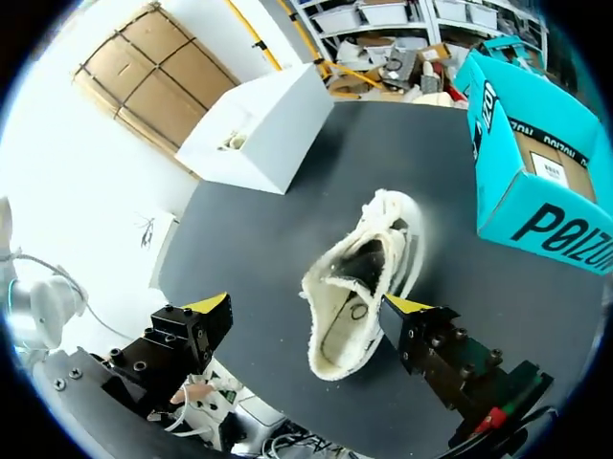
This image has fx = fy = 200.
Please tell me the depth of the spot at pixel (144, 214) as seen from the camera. Approx. 1067 mm.
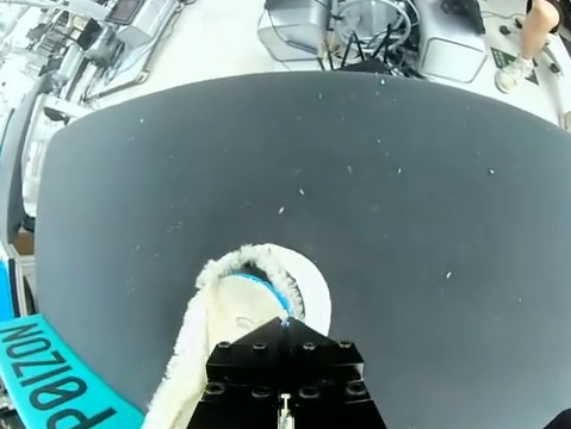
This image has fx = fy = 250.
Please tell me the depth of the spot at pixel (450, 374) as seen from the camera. Approx. 122 mm.
